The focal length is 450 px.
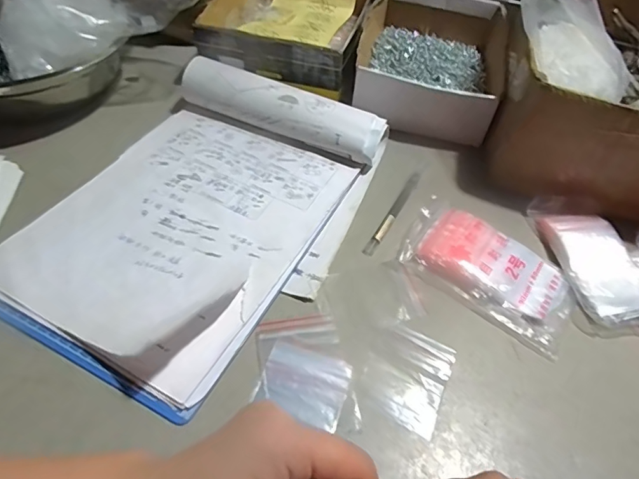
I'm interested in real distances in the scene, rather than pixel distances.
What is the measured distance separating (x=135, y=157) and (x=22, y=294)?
168mm

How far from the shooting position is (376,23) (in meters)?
0.609

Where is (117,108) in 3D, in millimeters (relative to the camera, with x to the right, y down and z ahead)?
(-231, -151, 526)

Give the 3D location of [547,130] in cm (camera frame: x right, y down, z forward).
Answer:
(20.7, -9.9, 40.0)

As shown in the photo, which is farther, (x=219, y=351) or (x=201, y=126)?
(x=201, y=126)

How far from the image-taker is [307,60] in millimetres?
496

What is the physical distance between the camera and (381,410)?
0.318m

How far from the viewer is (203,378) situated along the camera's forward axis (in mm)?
324

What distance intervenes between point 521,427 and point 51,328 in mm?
347

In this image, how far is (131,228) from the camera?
0.406m

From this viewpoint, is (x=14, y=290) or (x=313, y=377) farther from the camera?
(x=14, y=290)

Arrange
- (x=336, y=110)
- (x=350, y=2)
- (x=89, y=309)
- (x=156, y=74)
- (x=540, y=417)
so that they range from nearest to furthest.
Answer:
1. (x=540, y=417)
2. (x=89, y=309)
3. (x=336, y=110)
4. (x=156, y=74)
5. (x=350, y=2)

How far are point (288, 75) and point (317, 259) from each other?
0.238m

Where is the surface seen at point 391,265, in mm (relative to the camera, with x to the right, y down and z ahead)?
(64, 22, 400)

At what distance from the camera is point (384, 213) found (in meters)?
0.434

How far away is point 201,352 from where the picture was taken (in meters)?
0.336

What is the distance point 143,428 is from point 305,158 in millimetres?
278

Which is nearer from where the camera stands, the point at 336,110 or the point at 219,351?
the point at 219,351

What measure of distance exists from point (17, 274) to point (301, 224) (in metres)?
0.229

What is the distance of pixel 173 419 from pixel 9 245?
0.701ft

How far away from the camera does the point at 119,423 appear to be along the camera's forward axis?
30.8 cm

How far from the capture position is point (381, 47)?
60.5cm

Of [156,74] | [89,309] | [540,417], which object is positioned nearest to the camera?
[540,417]
